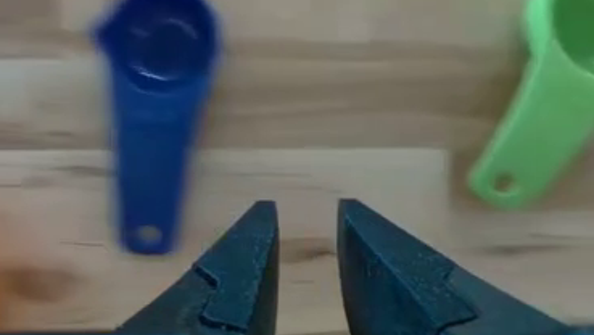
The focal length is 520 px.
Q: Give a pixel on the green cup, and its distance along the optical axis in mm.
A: 588,45, 257 mm
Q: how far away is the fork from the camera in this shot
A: not in this picture
